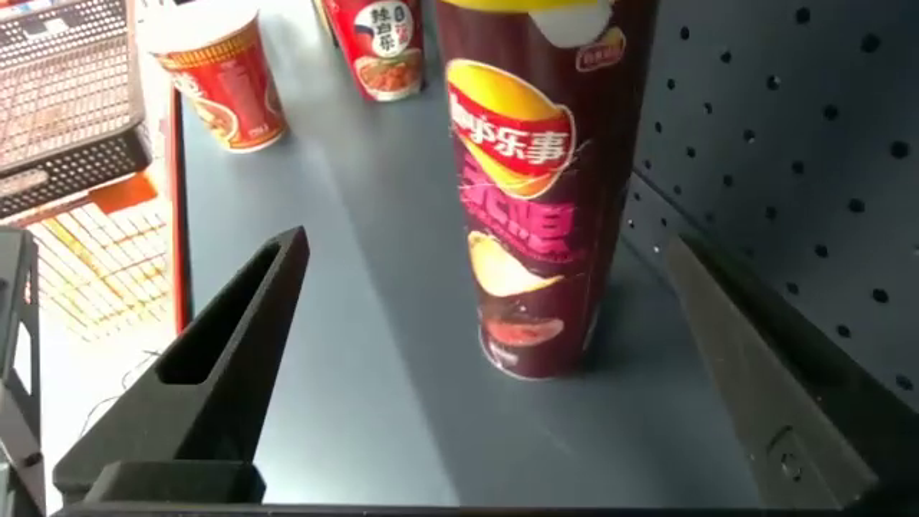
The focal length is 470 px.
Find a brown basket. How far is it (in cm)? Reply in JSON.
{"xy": [75, 144], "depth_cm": 57.5}
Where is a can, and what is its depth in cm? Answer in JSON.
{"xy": [378, 26], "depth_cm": 39.6}
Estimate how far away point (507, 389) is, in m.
0.272
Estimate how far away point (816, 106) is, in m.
0.178
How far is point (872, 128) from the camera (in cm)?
16.3
